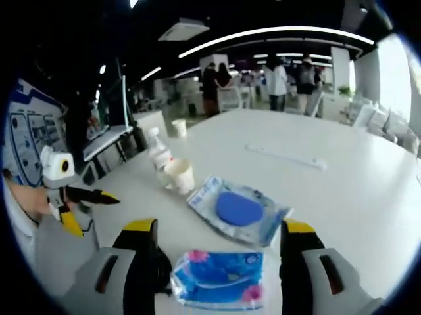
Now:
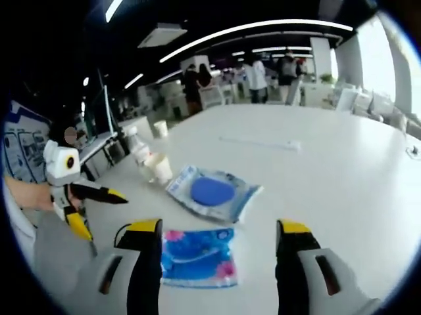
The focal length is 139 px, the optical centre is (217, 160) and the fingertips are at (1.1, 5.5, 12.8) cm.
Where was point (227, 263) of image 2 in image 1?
[255, 287]
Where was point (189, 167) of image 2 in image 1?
[214, 178]
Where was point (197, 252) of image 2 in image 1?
[223, 278]
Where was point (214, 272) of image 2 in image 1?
[240, 296]
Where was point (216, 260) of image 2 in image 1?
[244, 285]
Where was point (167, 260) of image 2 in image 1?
[190, 283]
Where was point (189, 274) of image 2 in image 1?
[213, 298]
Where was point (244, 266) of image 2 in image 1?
[271, 290]
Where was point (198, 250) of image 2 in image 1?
[225, 274]
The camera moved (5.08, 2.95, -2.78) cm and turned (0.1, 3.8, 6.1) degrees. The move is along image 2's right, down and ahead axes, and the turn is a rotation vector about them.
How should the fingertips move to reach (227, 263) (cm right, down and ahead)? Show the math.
Match in image 1: (255, 287)
Lens distortion: too large to triangulate
Depth by eye ≈ 16.5 cm
Right of the camera ≈ 1.6 cm
Down from the camera ≈ 15.4 cm
From the fingertips = (right, down, depth) - fingertips = (1.6, 15.4, 16.5) - (1.1, 5.5, 12.8) = (0.5, 9.9, 3.7) cm
Between the fingers? no
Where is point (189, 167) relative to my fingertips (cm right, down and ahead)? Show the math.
Match in image 1: (214, 178)
Lens distortion: small
Without the rotation = (214, 178) rotated by (-0.1, -3.8, -6.1) degrees = (207, 179)
Parallax in x = 207 - 189 = 18 px
Pixels from centre = 207 - 217 = -10 px
Depth = (focal length · move right - pixels from centre · move ahead) / parallax = (139 · 5.08 - (-10) · (-2.78)) / 18 = (706.12 - 27.8) / 18 = 678.32 / 18 = 37.7 cm
Right of the camera = (x - centre x) · depth / focal length = (189 - 217) · 37.7 / 139 = -7.6 cm
Down from the camera = (y - centre y) · depth / focal length = (167 - 160) · 37.7 / 139 = 1.9 cm
From the fingertips = (right, down, depth) - fingertips = (-7.6, 1.9, 37.7) - (1.1, 5.5, 12.8) = (-8.7, -3.6, 24.9) cm
Between the fingers? no
